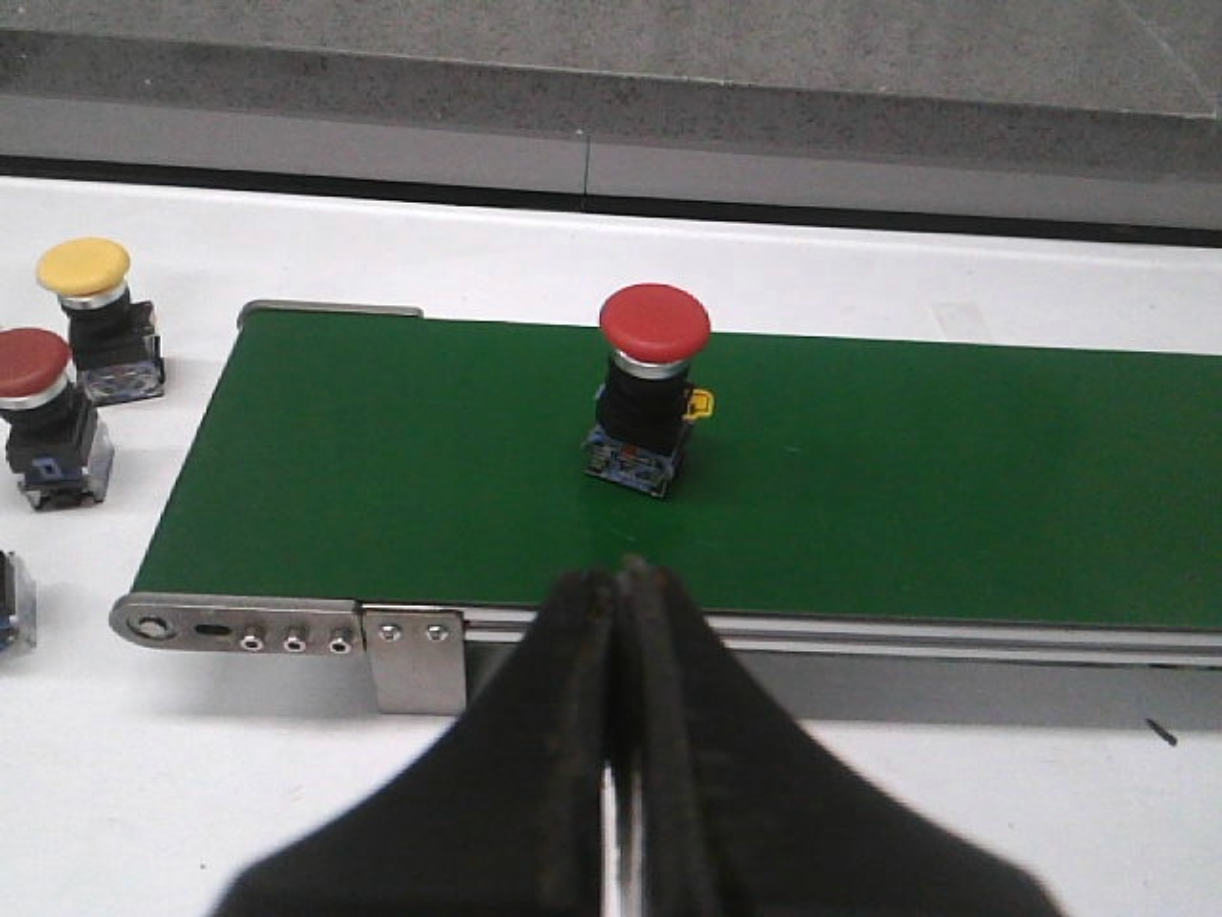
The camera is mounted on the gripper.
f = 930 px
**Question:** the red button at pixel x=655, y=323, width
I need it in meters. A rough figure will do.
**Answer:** 0.04 meters.

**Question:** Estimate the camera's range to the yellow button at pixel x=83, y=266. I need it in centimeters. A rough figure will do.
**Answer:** 41 centimeters.

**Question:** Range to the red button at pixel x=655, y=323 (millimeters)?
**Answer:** 307 millimeters.

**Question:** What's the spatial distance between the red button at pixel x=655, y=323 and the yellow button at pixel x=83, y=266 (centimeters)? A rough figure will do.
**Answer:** 27 centimeters.

